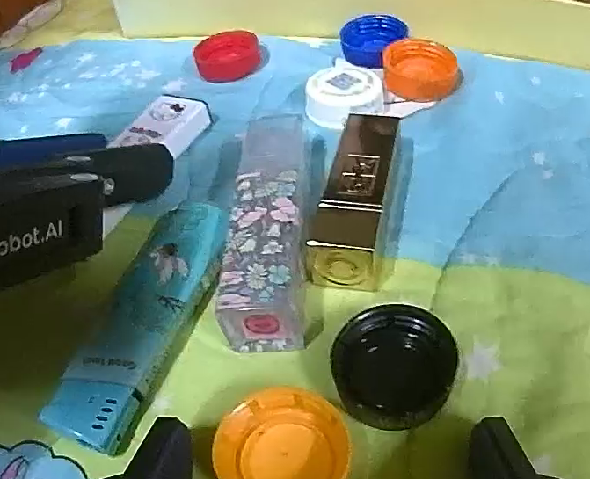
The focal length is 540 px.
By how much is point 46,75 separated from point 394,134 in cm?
20.4

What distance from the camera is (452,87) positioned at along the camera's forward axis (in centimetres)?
20.6

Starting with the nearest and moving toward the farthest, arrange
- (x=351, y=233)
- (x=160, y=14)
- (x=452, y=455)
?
1. (x=452, y=455)
2. (x=351, y=233)
3. (x=160, y=14)

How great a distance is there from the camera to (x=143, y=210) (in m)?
0.185

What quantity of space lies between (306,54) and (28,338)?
0.169m

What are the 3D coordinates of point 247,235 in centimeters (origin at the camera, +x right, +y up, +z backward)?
(-1.3, 0.1, -14.5)

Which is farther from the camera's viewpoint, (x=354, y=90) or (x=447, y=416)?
(x=354, y=90)

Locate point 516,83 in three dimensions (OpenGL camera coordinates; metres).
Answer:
(0.092, 0.068, -0.210)

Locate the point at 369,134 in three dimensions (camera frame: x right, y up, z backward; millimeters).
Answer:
(24, 34, -171)

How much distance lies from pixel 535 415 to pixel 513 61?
0.540ft

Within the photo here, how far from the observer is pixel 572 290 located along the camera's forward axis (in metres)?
0.141

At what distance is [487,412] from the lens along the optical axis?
0.397 ft

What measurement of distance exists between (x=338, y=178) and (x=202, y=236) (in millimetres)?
44

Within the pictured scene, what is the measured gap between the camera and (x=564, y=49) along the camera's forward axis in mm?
213

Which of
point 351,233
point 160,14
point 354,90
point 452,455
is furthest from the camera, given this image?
point 160,14

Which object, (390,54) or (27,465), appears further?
(390,54)

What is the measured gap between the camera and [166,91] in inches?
9.29

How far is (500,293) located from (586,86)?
0.412 feet

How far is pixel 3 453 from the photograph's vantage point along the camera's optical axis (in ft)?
0.425

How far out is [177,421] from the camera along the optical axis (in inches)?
4.34

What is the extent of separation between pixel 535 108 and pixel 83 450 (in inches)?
7.84

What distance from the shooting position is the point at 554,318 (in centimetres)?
13.5

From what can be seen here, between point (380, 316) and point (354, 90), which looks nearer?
point (380, 316)
